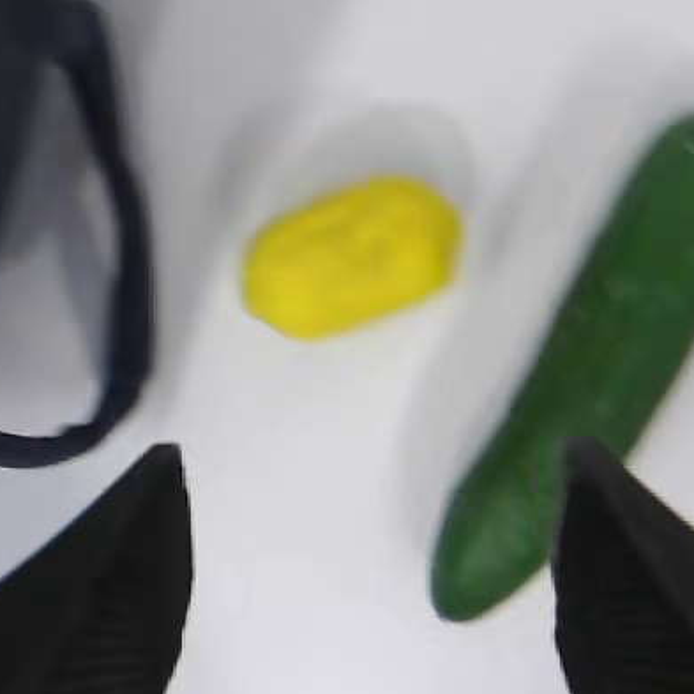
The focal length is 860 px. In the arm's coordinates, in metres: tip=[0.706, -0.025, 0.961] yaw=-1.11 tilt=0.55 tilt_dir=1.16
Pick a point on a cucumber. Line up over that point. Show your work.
Cucumber: at (629, 320)
Going straight down, the gripper lands at: (533, 399)
Offset right in the image ≈ 0.026 m
Offset up in the image ≈ 0.024 m
Image right, in the arm's axes = (cos(yaw), sin(yaw)) = (cos(-1.11), sin(-1.11)) = (0.445, -0.896)
Image up, in the arm's axes = (-sin(yaw), cos(yaw)) = (0.896, 0.445)
Move = offset right · image right + offset up · image up = 0.026 · (0.445, -0.896) + 0.024 · (0.896, 0.445) = (0.033, -0.013) m
Goal = tip + move = (0.706, -0.025) + (0.033, -0.013) = (0.739, -0.038) m
Length of the move = √(0.033² + (-0.013)²) = 0.035 m
Already lined up (within 0.02 m)? 0.035 ≥ 0.02, so no
